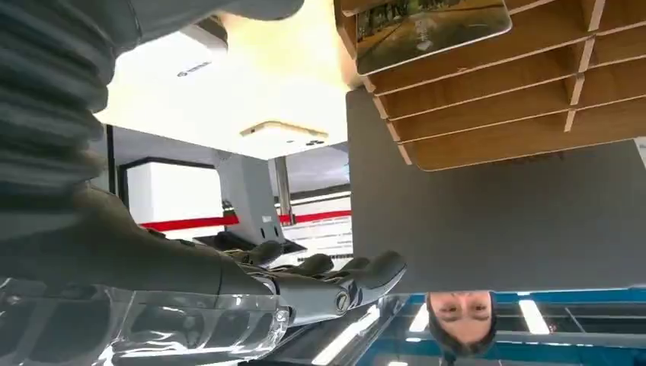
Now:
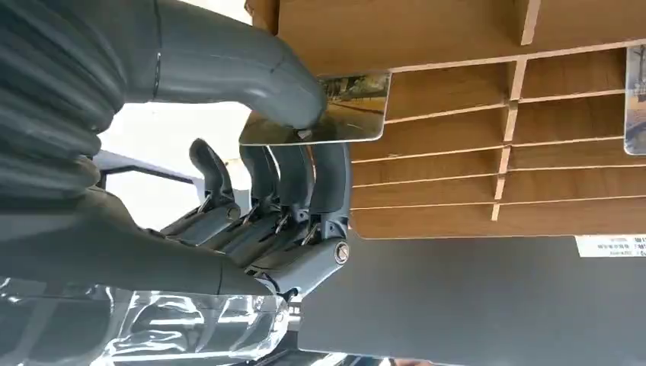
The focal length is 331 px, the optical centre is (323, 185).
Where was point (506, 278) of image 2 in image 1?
[567, 199]
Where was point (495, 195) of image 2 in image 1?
[571, 100]
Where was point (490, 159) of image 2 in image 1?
[567, 58]
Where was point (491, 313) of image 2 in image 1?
[555, 234]
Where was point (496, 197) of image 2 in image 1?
[572, 102]
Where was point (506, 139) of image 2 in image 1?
[592, 27]
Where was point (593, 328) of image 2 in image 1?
out of view
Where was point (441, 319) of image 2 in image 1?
[503, 247]
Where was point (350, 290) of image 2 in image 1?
[405, 232]
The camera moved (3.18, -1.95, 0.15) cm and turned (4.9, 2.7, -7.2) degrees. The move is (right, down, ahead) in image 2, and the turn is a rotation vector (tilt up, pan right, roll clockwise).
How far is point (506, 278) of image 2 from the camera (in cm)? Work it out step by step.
In image 1: (567, 199)
Lens distortion: small
Corrected for the turn = (567, 199) rotated by (-4.9, -2.7, 7.2) degrees = (541, 256)
Disparity in x = 541 − 506 = 35 px
Pixels from centre = 541 − 323 = 218 px
Depth = (focal length × move right − pixels from centre × move ahead) / disparity = (331 × 3.18 − 218 × 0.15) / 35 = (1052.58 − 32.7) / 35 = 1019.88 / 35 = 29.1 cm
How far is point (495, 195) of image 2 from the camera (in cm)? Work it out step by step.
In image 1: (571, 100)
Lens distortion: small
Corrected for the turn = (571, 100) rotated by (-4.9, -2.7, 7.2) degrees = (551, 161)
Disparity in x = 551 − 495 = 56 px
Pixels from centre = 551 − 323 = 228 px
Depth = (focal length × move right − pixels from centre × move ahead) / disparity = (331 × 3.18 − 228 × 0.15) / 56 = (1052.58 − 34.2) / 56 = 1018.38 / 56 = 18.2 cm
